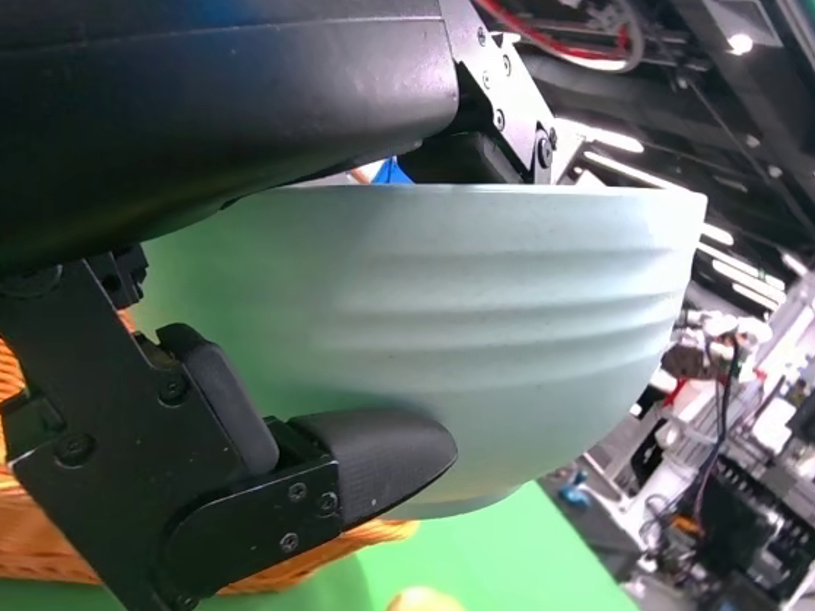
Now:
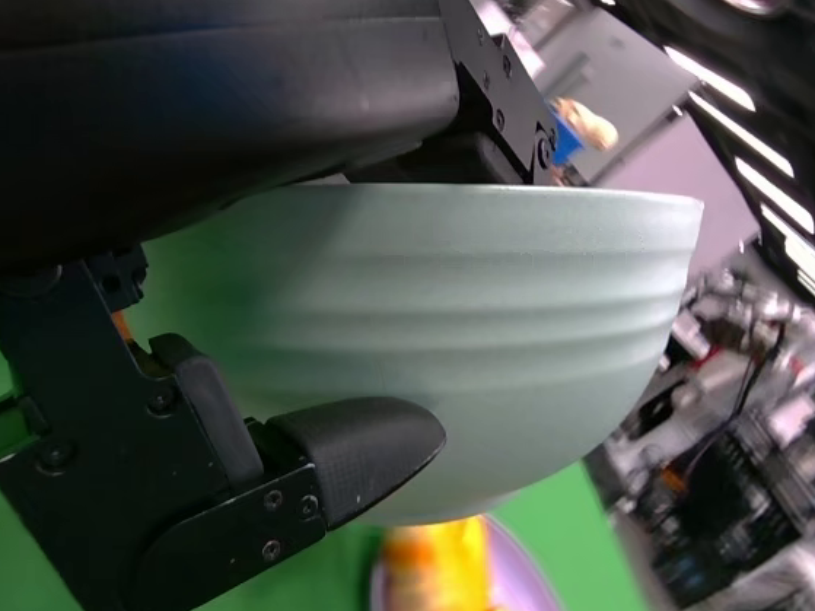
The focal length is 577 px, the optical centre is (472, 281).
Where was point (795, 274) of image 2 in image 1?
[732, 288]
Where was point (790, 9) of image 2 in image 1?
[645, 61]
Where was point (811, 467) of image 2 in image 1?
[809, 469]
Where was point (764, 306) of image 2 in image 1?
[713, 326]
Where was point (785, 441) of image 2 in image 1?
[776, 450]
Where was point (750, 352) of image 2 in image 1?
[713, 373]
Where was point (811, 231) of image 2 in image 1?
[731, 244]
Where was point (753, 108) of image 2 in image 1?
[642, 150]
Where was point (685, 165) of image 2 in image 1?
hidden
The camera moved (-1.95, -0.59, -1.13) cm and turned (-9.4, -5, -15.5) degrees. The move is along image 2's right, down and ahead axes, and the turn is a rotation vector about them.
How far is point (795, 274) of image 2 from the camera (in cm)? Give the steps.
In image 1: (732, 288)
Lens distortion: small
With the camera's turn undone = (732, 288) rotated by (9.4, 5, 15.5) degrees = (796, 272)
Shift in y = 272 - 274 = -2 px, too small to triangulate
Depth by eye ~ 465.9 cm
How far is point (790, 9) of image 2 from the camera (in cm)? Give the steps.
In image 1: (645, 61)
Lens distortion: small
With the camera's turn undone = (645, 61) rotated by (9.4, 5, 15.5) degrees = (790, 5)
Shift in y = 5 - 9 = -4 px, too small to triangulate
Depth by eye ~ 356.3 cm
